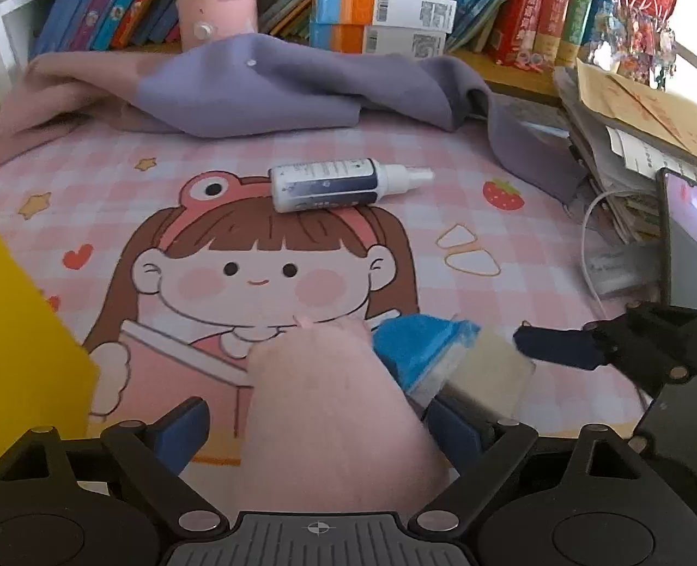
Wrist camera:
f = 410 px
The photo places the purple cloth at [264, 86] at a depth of 31.1 centimetres.
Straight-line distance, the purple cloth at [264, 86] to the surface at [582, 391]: 32.8 centimetres.
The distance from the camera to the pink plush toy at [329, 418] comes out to 10.9 centimetres.
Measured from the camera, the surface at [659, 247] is 25.0 centimetres away.
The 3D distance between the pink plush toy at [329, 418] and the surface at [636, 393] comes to 22.3 centimetres.
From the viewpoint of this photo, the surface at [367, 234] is 27.1 centimetres away.
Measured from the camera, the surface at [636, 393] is 21.1 centimetres away.
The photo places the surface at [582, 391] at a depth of 21.0 centimetres.
